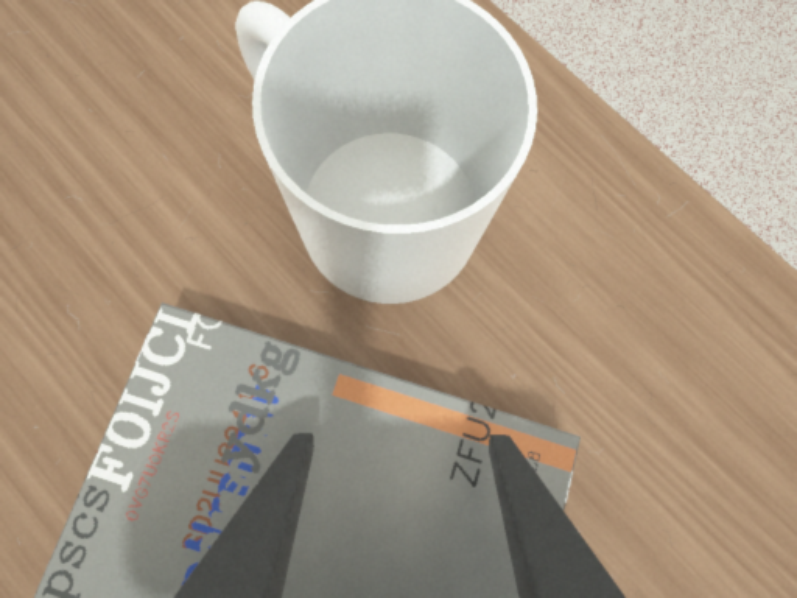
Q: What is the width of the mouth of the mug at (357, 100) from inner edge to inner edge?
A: 67 mm.
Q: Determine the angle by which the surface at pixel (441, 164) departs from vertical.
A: 89°.
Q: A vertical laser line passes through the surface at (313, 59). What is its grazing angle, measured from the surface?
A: 0°.
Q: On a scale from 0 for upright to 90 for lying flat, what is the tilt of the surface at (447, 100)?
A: 0°.
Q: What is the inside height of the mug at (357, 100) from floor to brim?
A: 71 mm.
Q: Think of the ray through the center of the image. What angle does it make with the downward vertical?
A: 13°.
